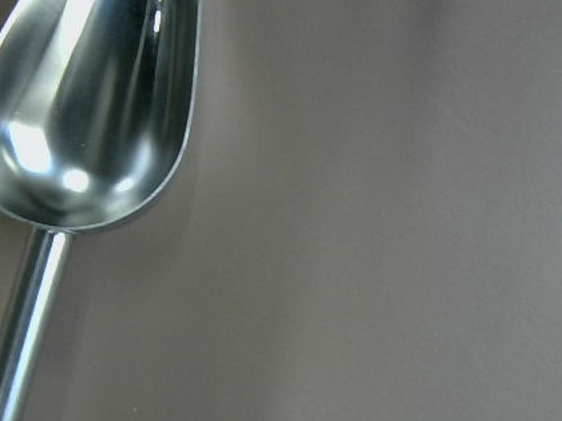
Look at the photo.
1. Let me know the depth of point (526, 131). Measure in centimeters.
Roughly 28.7 centimeters from the viewpoint.
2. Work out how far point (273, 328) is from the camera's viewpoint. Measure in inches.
11.8 inches, roughly.
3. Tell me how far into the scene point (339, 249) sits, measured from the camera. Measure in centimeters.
Its depth is about 29.6 centimeters.
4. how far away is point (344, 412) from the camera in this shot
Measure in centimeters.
Point (344, 412) sits about 29.5 centimeters away.
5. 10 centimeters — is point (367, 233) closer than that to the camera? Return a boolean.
False
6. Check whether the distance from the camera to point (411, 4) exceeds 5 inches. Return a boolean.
True
